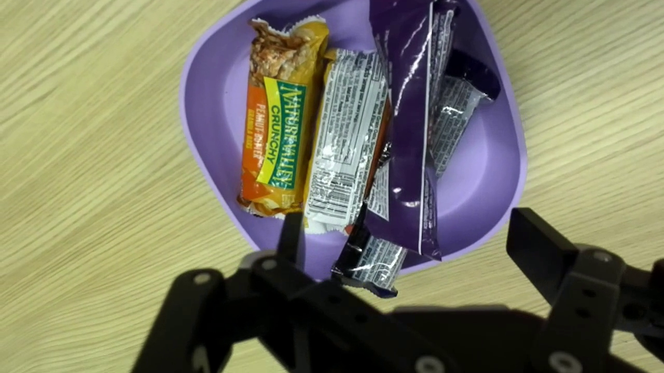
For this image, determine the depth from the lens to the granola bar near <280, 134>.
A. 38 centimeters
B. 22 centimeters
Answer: B
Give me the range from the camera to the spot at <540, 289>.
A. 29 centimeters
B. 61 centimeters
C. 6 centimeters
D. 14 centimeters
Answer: D
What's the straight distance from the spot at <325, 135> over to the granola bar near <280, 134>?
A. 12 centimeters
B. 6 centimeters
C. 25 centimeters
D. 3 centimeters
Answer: D
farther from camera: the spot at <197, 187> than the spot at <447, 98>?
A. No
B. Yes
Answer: B
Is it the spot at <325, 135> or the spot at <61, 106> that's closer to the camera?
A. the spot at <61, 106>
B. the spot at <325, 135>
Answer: B
